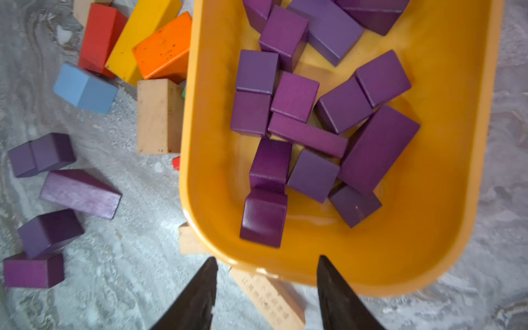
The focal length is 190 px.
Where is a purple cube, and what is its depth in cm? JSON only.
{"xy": [380, 141], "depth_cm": 13.1}
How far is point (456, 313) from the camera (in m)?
0.156
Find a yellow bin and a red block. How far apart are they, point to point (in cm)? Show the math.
Yellow bin: at (393, 255), depth ≈ 11.7 cm
Red block: at (107, 21), depth ≈ 18.0 cm
Offset across the image ≈ 29.7 cm
Depth offset = 18.0 − 11.7 = 6.3 cm
Distance = √(offset across the image² + depth offset²) = √(29.7² + 6.3²) = 30.4 cm
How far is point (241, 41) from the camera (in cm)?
16.4
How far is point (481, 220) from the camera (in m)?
0.152
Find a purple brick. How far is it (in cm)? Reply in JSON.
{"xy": [72, 189], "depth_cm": 18.4}
